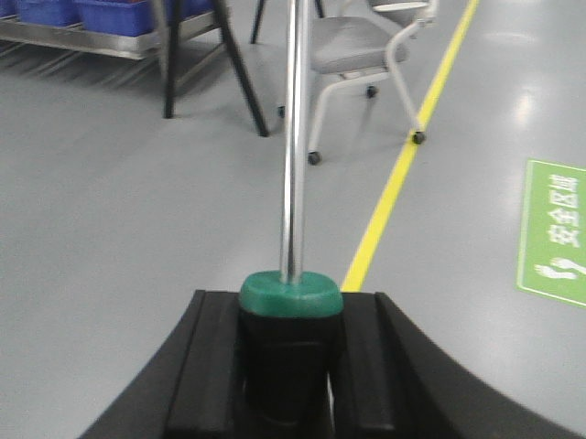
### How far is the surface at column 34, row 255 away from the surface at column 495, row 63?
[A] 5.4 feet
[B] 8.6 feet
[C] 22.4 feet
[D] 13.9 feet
B

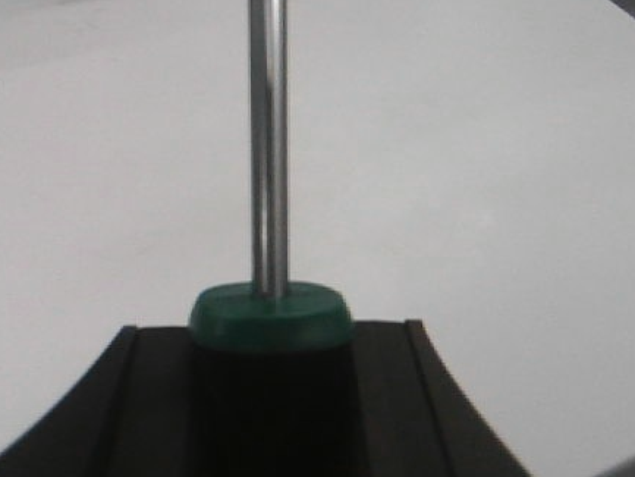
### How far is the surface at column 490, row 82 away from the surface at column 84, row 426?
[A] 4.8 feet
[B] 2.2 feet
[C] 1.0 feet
B

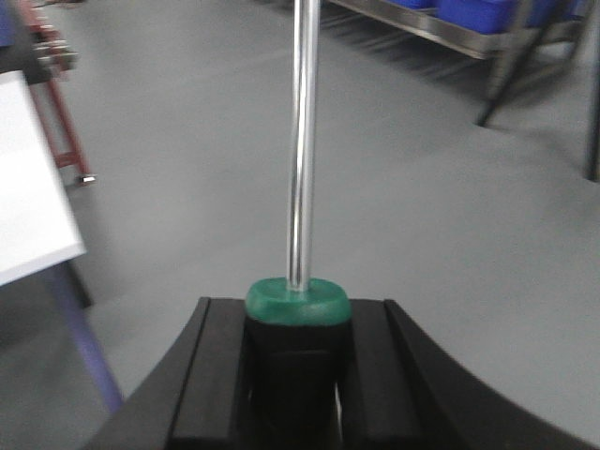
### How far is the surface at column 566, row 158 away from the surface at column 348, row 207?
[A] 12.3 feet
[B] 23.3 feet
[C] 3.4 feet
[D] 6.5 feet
C

